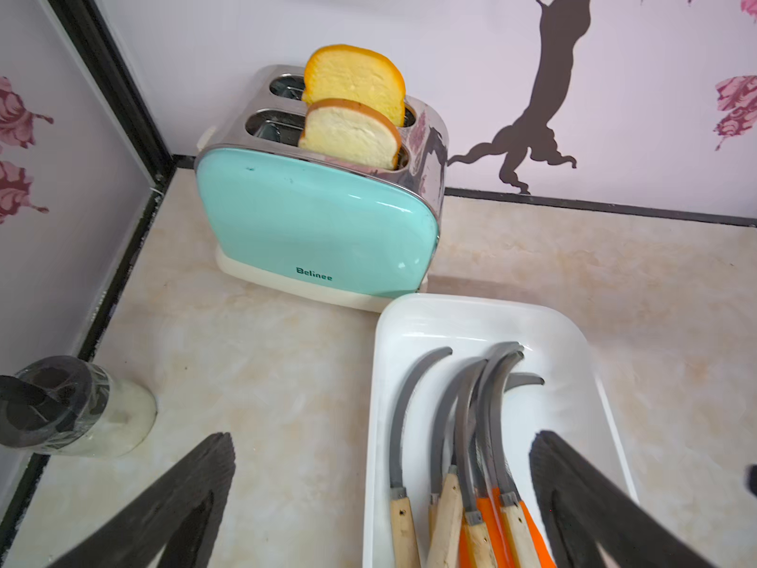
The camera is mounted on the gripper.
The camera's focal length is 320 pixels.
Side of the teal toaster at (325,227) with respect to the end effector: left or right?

Left

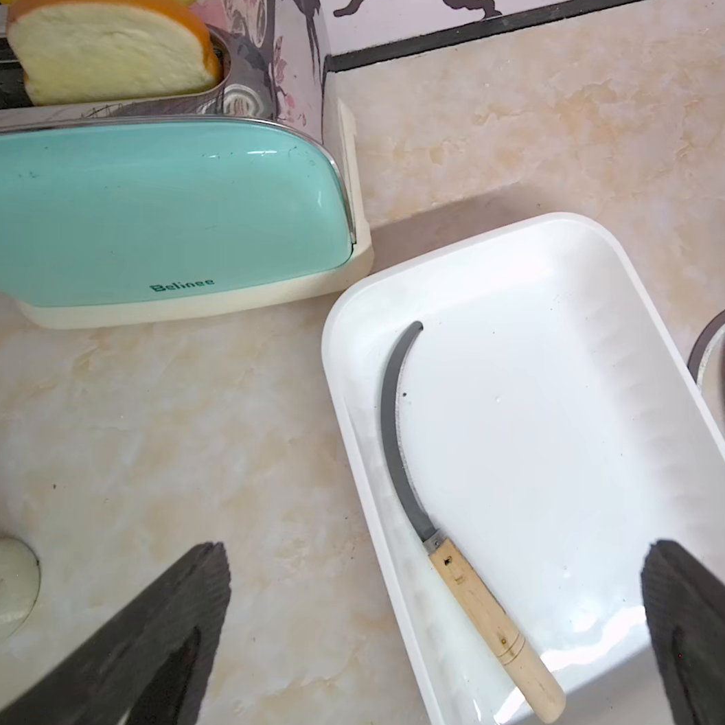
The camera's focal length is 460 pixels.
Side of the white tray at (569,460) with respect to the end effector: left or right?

Right

